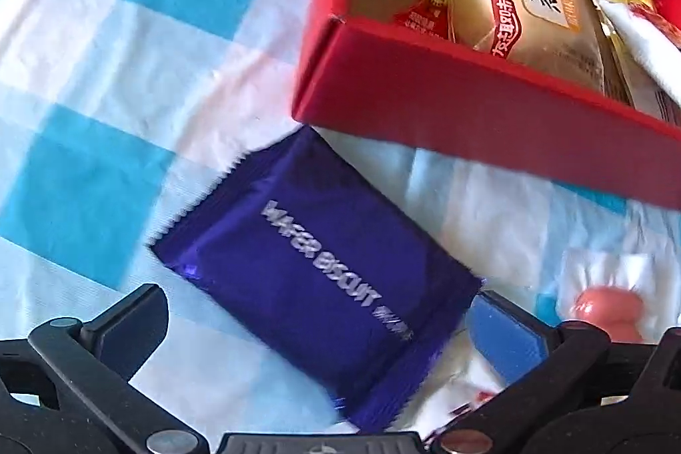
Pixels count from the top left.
Q: Hey, the place where the purple wafer biscuit pack seen at (325,271) is: how would the red box seen at (369,75) have to move to get there, in the camera's left/right, up/down and forward/back?
[A] 14 mm to the left, then 65 mm down, then 10 mm forward
[B] 14 mm to the left, then 65 mm up, then 10 mm forward
A: [A] 14 mm to the left, then 65 mm down, then 10 mm forward
Q: Estimate the width of the purple wafer biscuit pack seen at (325,271): is it below 110 mm?
[A] Yes
[B] No
A: [A] Yes
